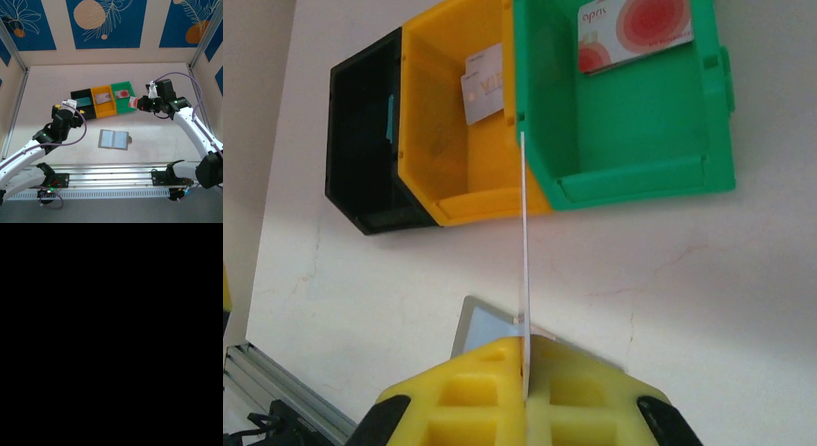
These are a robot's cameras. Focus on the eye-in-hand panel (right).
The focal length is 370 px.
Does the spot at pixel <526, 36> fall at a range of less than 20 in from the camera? yes
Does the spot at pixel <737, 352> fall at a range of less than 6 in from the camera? no
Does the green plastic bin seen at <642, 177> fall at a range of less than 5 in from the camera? no
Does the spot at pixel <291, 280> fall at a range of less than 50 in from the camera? yes
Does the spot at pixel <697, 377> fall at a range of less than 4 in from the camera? no
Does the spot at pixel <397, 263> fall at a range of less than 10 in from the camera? no
